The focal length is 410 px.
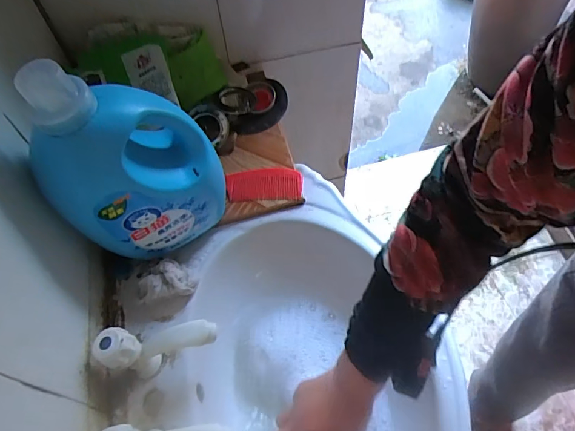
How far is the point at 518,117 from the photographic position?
0.246 meters

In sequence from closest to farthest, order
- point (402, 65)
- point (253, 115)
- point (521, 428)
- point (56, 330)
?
point (56, 330)
point (253, 115)
point (521, 428)
point (402, 65)

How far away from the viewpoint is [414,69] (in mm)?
1982

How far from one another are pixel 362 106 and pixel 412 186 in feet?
1.785

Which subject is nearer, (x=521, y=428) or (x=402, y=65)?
(x=521, y=428)

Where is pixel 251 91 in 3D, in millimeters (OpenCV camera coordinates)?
(-62, -213, 702)

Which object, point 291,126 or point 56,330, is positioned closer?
point 56,330

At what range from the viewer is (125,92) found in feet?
1.360

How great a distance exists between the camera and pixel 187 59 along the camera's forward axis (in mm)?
636

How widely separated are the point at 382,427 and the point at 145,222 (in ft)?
1.235

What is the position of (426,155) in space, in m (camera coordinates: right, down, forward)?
(0.532, -0.228, 1.559)

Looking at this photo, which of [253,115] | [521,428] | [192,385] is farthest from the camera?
[521,428]

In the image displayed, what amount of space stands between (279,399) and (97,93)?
1.430ft

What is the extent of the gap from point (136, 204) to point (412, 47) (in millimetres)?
1971

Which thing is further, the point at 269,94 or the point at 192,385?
the point at 269,94

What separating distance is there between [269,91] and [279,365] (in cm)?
43.7

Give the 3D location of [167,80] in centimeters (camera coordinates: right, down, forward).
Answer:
(-17.2, -19.4, 58.6)

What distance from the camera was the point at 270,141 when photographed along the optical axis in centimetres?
66.5

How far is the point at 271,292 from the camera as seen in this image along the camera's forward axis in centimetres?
59.1

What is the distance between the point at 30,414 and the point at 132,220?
23.4cm

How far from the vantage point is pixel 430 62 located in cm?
199.1

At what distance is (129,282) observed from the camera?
0.575 metres

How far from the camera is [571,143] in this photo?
8.26 inches
